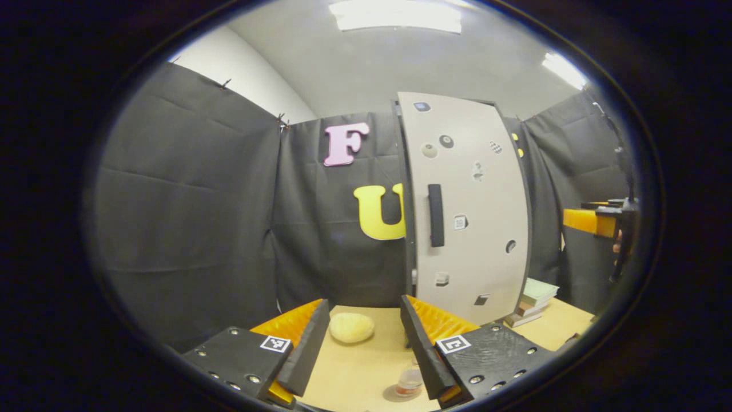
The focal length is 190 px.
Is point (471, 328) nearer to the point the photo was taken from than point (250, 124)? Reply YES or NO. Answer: YES
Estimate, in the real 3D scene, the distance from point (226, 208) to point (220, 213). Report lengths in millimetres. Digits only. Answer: 46
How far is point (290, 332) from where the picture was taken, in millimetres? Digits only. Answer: 82
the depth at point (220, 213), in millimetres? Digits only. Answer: 676
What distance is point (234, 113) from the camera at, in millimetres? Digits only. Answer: 732
